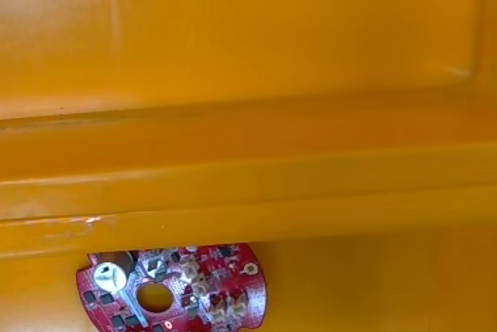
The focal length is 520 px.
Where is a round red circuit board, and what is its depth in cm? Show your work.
Position in the image: (215, 297)
Opposite edges: (88, 315), (265, 300)
Span in pixels = √((265 − 88)² + (315 − 300)²) = 178 px
Physical span ≈ 8.8 cm
Distance = focal length × physical span / span in pixels = 520 × 8.8 / 178 = 25.7 cm
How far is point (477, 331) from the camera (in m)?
0.228
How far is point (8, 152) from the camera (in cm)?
19.5
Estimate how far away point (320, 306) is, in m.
0.262
